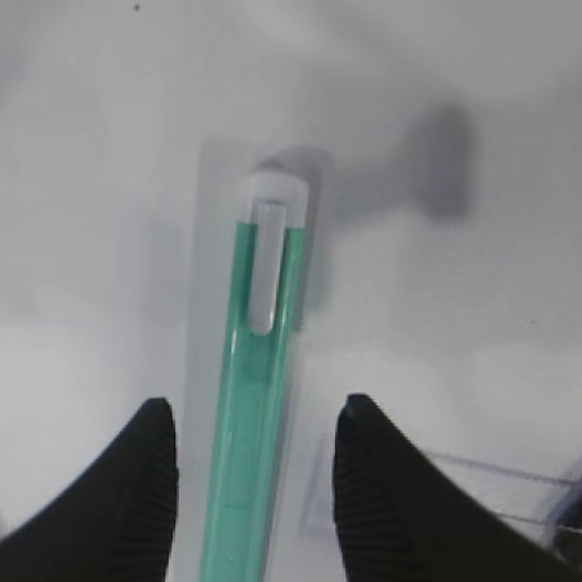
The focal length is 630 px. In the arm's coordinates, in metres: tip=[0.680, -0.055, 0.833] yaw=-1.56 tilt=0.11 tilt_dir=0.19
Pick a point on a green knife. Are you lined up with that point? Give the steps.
Green knife: pixel (253, 424)
Going straight down, the gripper lands at: (252, 356)
Error right in the picture: about 0.000 m
Error up in the picture: about -0.018 m
Picture right, in the arm's axes = (cos(yaw), sin(yaw)) = (cos(-1.56), sin(-1.56)) = (0.011, -1.000)
Picture up, in the arm's axes = (-sin(yaw), cos(yaw)) = (1.000, 0.011)
Move = error right * picture right + error up * picture up = 0.000 * (0.011, -1.000) + (-0.018) * (1.000, 0.011) = (-0.018, 0.000) m
New position = tip + move = (0.680, -0.055) + (-0.018, 0.000) = (0.662, -0.055) m
Length of the move = sqrt((-0.018)^2 + 0.000^2) = 0.018 m
Lined up (within 0.02 m)? 0.018 < 0.02, so yes
